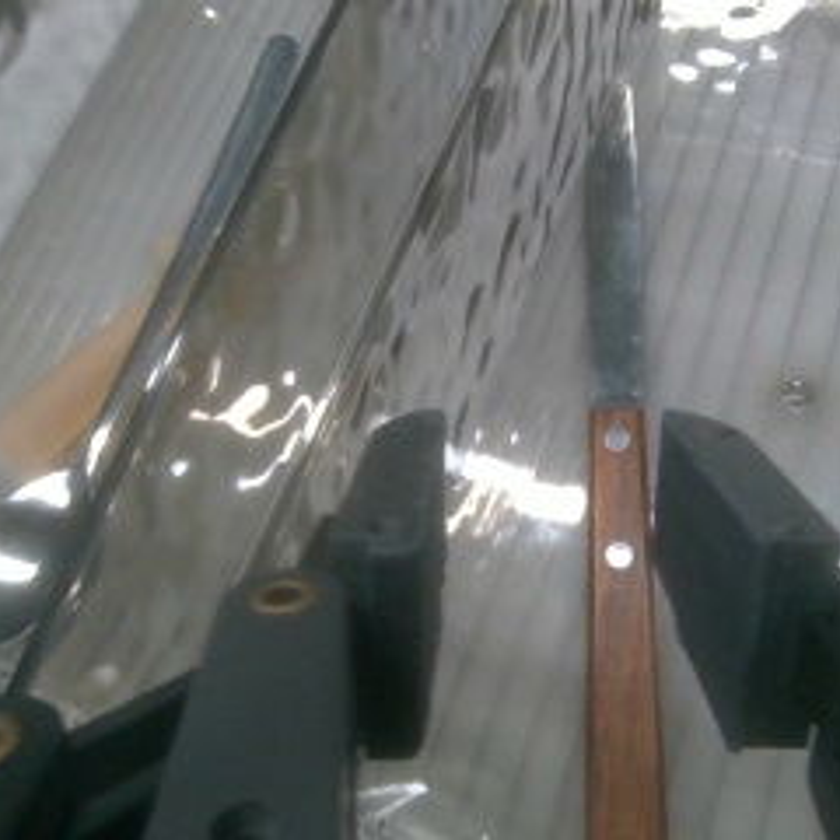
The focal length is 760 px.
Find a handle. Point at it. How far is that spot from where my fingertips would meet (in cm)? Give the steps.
Where the fingertips would meet: at (542, 465), depth ≈ 11.2 cm
Handle: at (624, 740), depth ≈ 16.1 cm
Forward = object depth − fingertip depth = 16.1 − 11.2 = 4.9 cm
Right of the fingertips ≈ 2.1 cm
Down from the fingertips ≈ 6.1 cm
Distance = √(forward² + right² + down²) = √(4.9² + 2.1² + 6.1²) = 8.1 cm
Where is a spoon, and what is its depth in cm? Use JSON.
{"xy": [5, 572], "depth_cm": 19.9}
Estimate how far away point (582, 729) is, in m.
0.17
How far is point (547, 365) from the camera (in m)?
0.20
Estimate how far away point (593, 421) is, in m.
0.19
